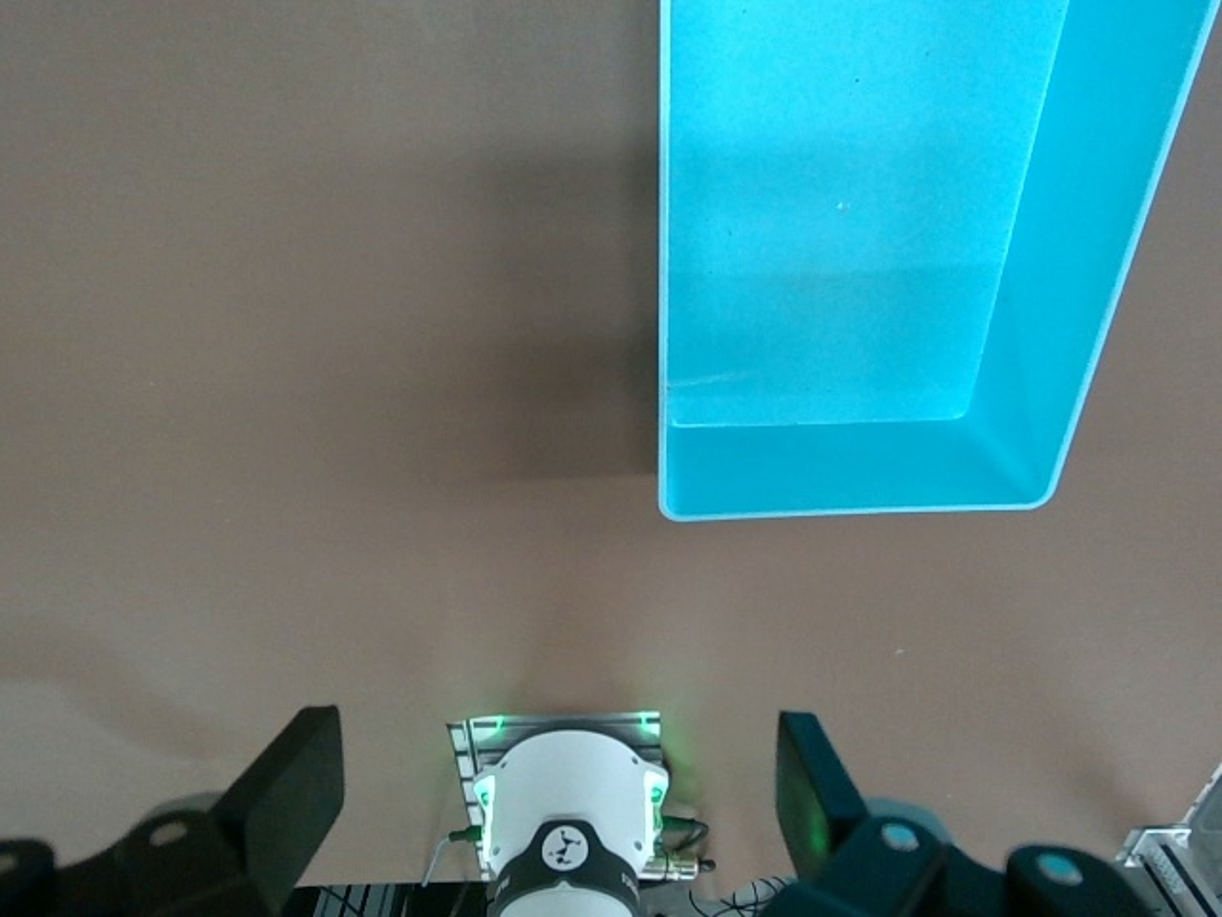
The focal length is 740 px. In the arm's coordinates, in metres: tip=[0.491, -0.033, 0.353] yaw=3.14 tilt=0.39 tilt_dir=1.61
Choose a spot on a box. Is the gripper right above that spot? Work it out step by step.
Box: pixel (1100, 249)
Spot straight below the gripper: (581, 288)
Error right in the picture ~ 0.277 m
Error up in the picture ~ 0.038 m
Picture right, in the arm's axes = (cos(yaw), sin(yaw)) = (cos(3.14), sin(3.14)) = (-1.000, 0.002)
Picture up, in the arm's axes = (-sin(yaw), cos(yaw)) = (-0.002, -1.000)
Move = error right * picture right + error up * picture up = 0.277 * (-1.000, 0.002) + 0.038 * (-0.002, -1.000) = (-0.277, -0.037) m
Goal = tip + move = (0.491, -0.033) + (-0.277, -0.037) = (0.214, -0.070) m
Distance to move = sqrt((-0.277)**2 + (-0.037)**2) = 0.279 m
Lined up (within 0.02 m)? 0.279 >= 0.02, so no
